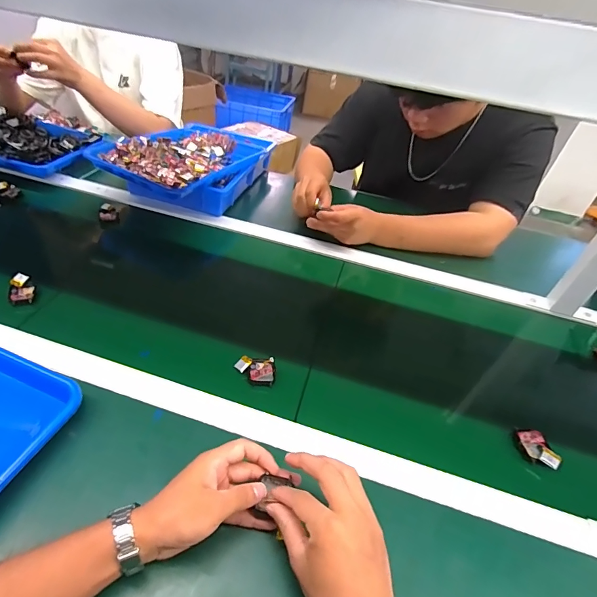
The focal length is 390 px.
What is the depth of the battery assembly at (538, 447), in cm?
49.3
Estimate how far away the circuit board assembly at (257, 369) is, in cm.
53.2
